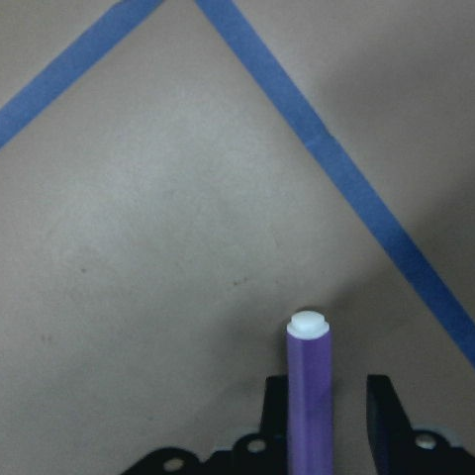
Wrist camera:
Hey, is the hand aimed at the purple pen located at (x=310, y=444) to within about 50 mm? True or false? True
